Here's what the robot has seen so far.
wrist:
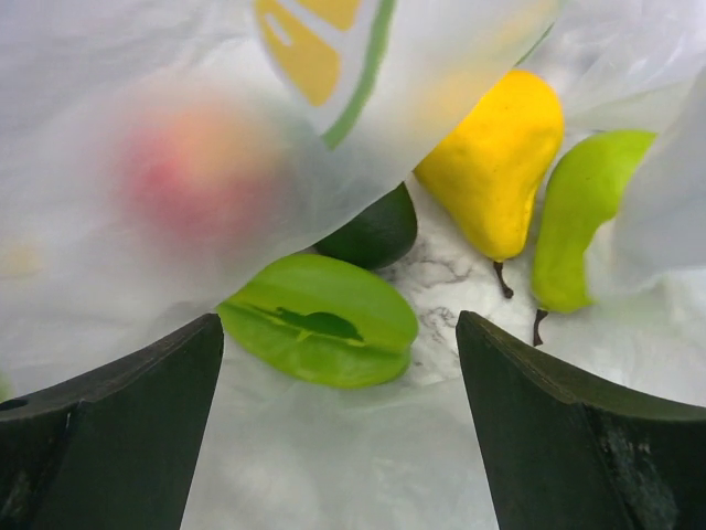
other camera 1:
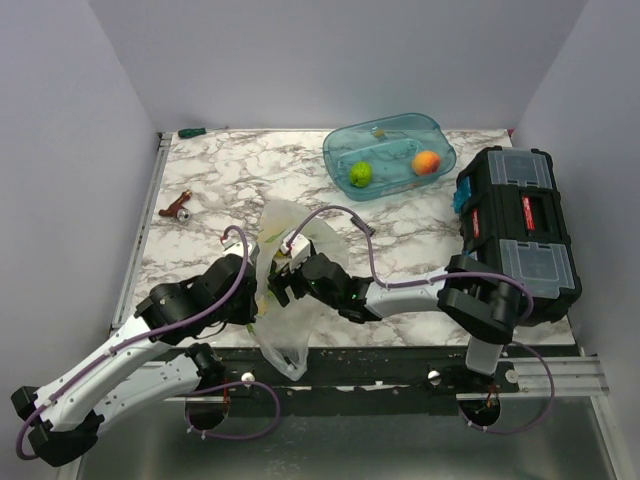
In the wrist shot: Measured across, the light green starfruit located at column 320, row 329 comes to 5.5 cm.
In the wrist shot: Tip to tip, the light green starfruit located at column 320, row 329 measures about 8.0 cm.
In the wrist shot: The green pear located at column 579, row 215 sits 19.0 cm from the camera.
